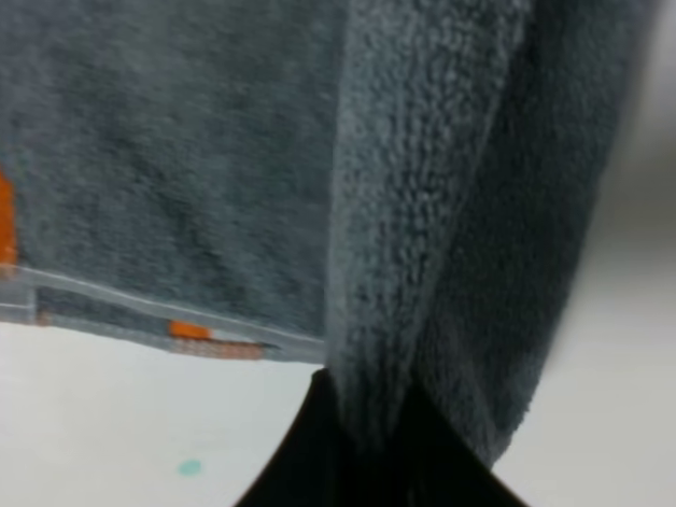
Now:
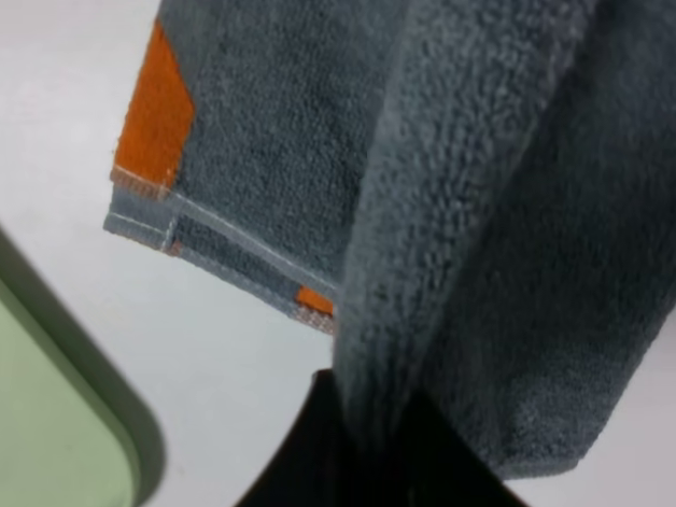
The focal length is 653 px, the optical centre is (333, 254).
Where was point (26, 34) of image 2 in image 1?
out of view
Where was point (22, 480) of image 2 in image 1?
out of view
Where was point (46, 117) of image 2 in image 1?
out of view
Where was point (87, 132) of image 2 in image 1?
out of view
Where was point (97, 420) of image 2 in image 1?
out of view
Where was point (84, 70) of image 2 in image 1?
out of view
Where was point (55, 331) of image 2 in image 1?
out of view
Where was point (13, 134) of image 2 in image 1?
out of view
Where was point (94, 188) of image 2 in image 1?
out of view
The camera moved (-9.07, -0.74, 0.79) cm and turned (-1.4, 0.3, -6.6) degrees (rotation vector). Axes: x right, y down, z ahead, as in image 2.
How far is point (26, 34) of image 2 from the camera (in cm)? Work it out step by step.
In image 1: out of view, so can't triangulate
Estimated depth ≈ 20.5 cm
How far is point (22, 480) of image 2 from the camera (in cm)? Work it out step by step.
In image 1: out of view, so can't triangulate
Estimated depth ≈ 25.3 cm
